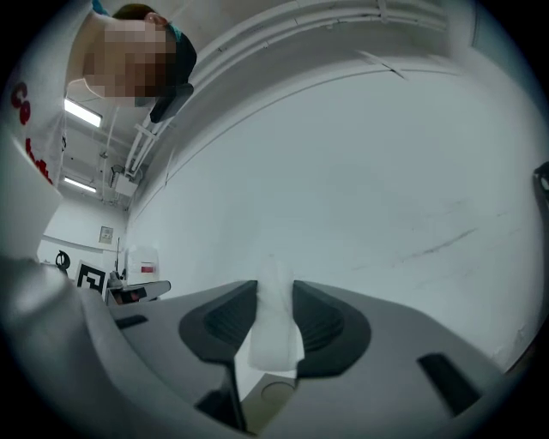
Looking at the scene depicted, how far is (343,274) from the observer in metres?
0.347

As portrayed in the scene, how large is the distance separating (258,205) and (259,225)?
8.9 centimetres

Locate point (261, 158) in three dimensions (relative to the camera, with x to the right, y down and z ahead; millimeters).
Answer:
(-74, -296, 602)

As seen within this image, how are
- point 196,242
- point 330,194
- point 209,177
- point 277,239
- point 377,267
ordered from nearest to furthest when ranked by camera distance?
point 377,267 < point 330,194 < point 277,239 < point 196,242 < point 209,177

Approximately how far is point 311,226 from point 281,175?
0.250m

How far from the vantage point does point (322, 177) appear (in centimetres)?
44.8

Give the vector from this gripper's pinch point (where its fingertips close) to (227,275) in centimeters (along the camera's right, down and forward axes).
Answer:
(-20.7, 20.1, 42.0)

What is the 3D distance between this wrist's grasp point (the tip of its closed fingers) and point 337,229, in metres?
0.346

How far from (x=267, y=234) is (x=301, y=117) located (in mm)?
611

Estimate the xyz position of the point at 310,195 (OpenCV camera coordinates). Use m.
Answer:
(0.122, -0.083, 0.453)

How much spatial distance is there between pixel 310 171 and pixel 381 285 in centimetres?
45.4

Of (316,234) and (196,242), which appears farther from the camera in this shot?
(196,242)

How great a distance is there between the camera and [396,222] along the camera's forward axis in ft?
1.017

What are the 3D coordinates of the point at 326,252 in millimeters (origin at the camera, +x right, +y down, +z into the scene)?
(158, 108, 385)

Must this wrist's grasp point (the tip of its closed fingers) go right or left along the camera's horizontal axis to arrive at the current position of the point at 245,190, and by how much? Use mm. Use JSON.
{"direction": "left", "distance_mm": 136}

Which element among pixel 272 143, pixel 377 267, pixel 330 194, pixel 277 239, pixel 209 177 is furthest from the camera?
pixel 209 177

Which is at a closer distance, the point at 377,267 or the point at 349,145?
the point at 377,267

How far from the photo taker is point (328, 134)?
1.563ft

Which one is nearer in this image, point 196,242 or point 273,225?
point 273,225

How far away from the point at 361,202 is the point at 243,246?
0.470 meters

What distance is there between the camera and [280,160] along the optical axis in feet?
1.788

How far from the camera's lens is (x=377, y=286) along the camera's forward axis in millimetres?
296

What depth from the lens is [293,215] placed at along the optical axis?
0.461 m

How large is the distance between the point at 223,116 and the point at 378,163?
1.383 m

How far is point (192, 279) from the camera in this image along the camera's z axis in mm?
630

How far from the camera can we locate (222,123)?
0.996 meters

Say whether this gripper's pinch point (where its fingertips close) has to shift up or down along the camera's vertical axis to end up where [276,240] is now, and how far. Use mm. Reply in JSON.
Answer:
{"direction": "down", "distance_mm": 29}
